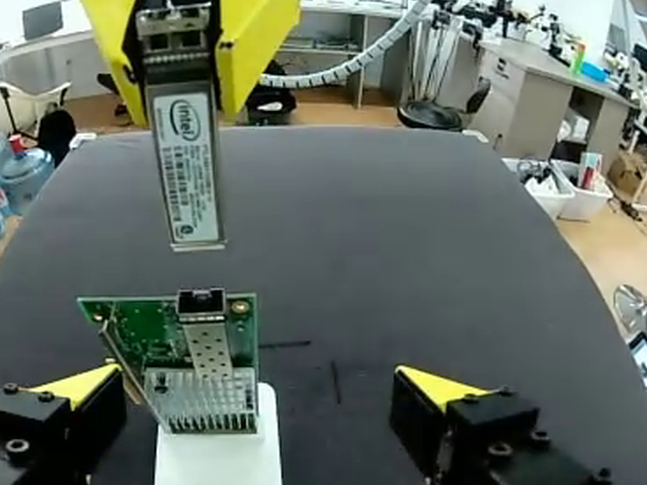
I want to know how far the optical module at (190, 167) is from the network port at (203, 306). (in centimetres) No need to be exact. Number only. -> 5
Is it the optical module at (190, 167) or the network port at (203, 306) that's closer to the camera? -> optical module
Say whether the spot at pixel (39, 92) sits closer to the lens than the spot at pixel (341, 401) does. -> No
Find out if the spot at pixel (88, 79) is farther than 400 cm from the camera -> No
